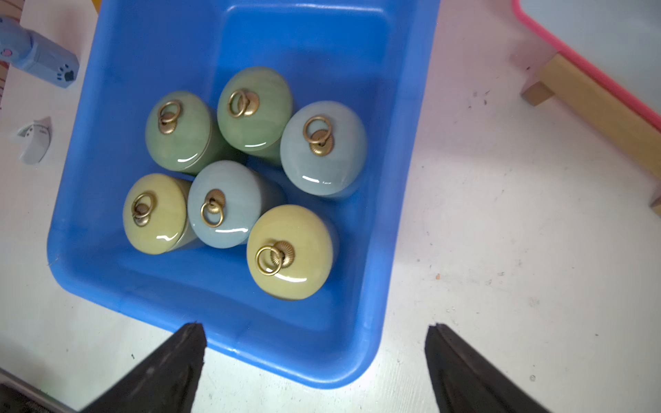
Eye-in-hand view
Judging by the image, how wide do you think the yellow canister at [157, 228] is?
Answer: around 0.065 meters
0.2 meters: is the tea canister at [230, 195] wider than that? (Y/N)
Answer: N
Tell me the distance between the yellow canister at [157, 228] and the tea canister at [230, 195].
Answer: around 0.085 meters
